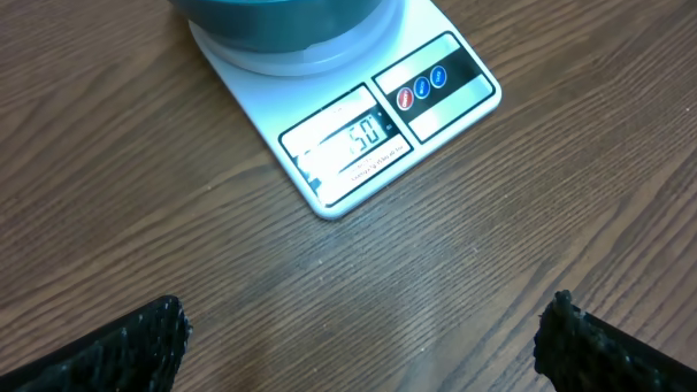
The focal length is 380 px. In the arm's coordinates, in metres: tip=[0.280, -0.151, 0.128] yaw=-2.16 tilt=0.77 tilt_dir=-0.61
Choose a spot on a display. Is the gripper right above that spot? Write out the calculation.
Display: at (358, 140)
Where the gripper would land: (361, 311)
Error right in the image ~ -0.004 m
Error up in the image ~ 0.103 m
Image right, in the arm's axes = (cos(yaw), sin(yaw)) = (cos(-2.16), sin(-2.16)) = (-0.556, -0.831)
Image up, in the arm's axes = (-sin(yaw), cos(yaw)) = (0.831, -0.556)
Move = error right * image right + error up * image up = -0.004 * (-0.556, -0.831) + 0.103 * (0.831, -0.556) = (0.088, -0.054) m
Target = tip + move = (0.280, -0.151) + (0.088, -0.054) = (0.368, -0.205) m
Distance to move = sqrt(0.088**2 + (-0.054)**2) = 0.103 m
Lined up (within 0.02 m)? 0.103 >= 0.02, so no
